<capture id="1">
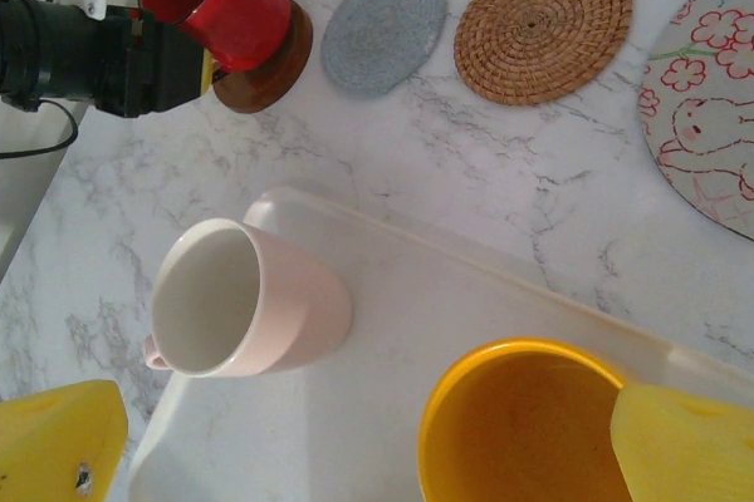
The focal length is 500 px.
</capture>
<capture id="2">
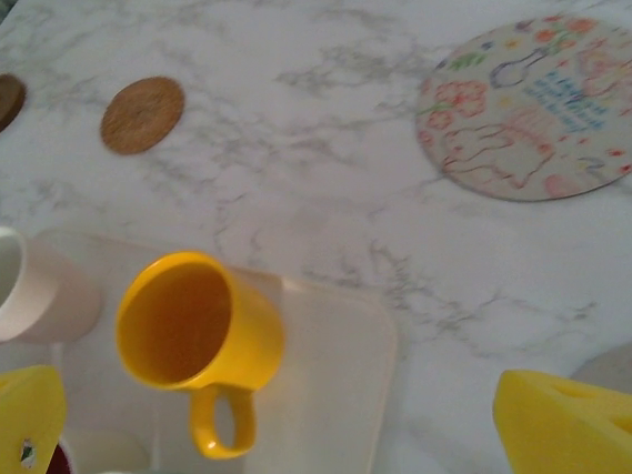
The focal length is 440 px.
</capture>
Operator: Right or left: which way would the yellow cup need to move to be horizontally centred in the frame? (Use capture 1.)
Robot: Left.
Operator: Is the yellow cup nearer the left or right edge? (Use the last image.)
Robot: Left.
